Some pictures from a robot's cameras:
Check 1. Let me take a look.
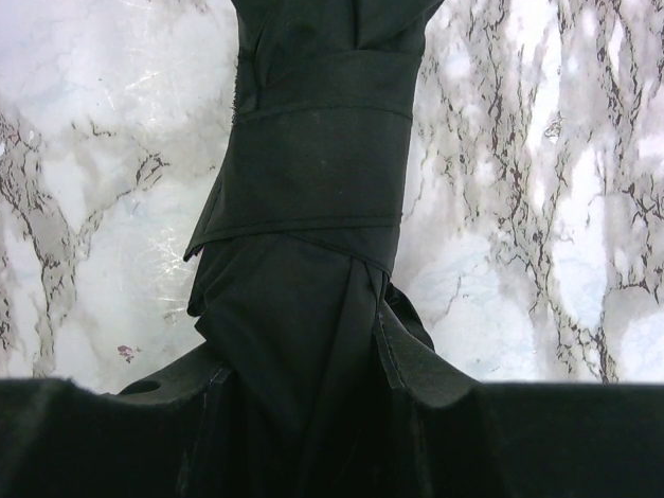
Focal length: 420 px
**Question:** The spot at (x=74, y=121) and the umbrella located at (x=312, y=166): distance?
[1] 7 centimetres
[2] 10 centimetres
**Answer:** [2] 10 centimetres

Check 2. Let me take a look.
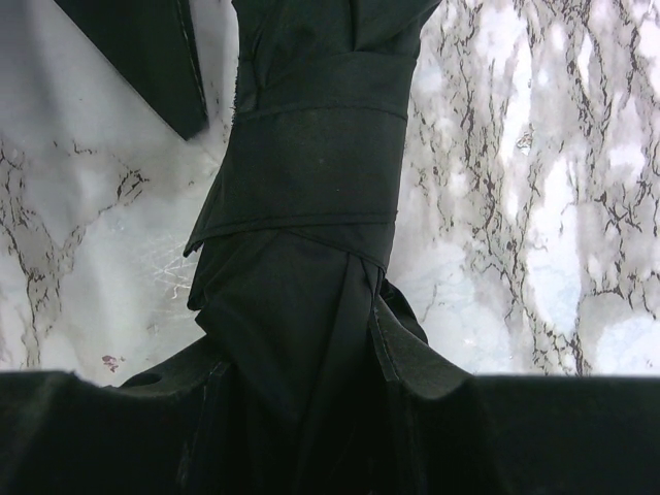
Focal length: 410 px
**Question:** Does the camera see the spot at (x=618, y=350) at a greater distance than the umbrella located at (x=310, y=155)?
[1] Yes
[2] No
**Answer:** [1] Yes

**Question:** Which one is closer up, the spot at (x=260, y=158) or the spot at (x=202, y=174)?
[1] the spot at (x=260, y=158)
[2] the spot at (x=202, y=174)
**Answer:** [1] the spot at (x=260, y=158)

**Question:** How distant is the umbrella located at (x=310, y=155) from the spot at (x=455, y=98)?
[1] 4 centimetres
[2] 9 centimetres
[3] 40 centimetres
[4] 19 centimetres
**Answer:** [2] 9 centimetres

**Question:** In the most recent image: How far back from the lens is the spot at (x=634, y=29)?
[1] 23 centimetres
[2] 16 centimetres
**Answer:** [2] 16 centimetres

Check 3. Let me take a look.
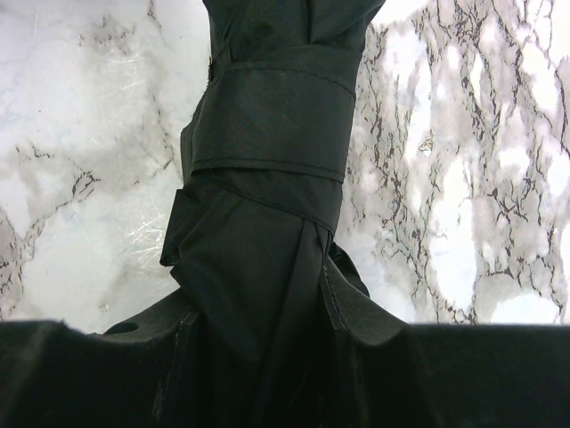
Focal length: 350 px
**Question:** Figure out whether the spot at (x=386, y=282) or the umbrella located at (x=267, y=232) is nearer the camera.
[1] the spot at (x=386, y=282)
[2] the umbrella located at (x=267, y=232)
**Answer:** [2] the umbrella located at (x=267, y=232)

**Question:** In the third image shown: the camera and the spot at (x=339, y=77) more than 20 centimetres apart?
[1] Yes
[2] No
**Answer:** [2] No

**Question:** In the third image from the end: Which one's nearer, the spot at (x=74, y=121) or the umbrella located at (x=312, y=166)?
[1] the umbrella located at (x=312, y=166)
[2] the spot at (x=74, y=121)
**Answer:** [1] the umbrella located at (x=312, y=166)

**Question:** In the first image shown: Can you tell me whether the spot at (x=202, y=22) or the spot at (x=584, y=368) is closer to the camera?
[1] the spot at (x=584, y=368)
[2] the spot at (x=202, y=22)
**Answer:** [2] the spot at (x=202, y=22)

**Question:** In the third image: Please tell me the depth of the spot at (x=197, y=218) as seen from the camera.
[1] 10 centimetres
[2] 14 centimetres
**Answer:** [1] 10 centimetres

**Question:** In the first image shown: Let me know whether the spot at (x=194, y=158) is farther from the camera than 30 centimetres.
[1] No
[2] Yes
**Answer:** [1] No

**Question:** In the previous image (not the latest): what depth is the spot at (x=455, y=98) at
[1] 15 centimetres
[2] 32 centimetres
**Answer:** [1] 15 centimetres

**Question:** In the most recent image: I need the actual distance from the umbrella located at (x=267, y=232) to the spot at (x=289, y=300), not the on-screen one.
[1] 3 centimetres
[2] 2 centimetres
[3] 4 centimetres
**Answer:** [2] 2 centimetres

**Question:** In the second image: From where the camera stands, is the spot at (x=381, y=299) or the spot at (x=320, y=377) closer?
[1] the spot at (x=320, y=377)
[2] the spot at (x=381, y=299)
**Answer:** [1] the spot at (x=320, y=377)

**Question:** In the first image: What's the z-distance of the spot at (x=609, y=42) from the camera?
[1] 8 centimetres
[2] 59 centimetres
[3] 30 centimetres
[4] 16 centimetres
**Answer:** [4] 16 centimetres

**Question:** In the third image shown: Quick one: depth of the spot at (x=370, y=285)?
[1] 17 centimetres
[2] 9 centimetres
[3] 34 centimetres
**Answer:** [1] 17 centimetres

